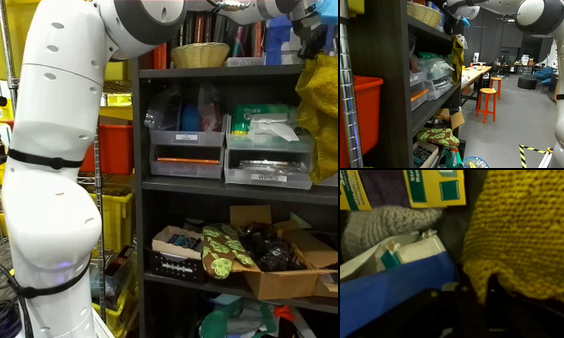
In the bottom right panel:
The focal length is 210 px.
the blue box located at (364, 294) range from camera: 123 mm
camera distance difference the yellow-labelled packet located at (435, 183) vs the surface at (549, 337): 73 mm
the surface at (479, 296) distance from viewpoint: 123 mm
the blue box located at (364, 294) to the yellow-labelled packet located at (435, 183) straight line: 92 mm
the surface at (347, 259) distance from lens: 220 mm
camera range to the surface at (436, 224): 180 mm
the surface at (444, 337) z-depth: 92 mm
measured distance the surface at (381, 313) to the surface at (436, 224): 87 mm
